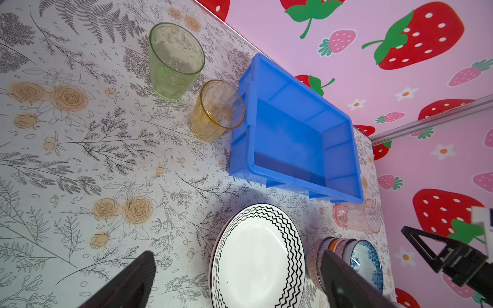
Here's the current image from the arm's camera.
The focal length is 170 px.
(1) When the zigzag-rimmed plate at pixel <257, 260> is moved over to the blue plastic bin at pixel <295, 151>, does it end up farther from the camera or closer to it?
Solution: farther
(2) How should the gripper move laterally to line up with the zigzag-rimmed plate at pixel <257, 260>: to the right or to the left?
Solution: right
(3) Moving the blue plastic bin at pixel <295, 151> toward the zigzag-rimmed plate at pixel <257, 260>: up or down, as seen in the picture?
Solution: down
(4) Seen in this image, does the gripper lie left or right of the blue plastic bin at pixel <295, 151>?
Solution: left
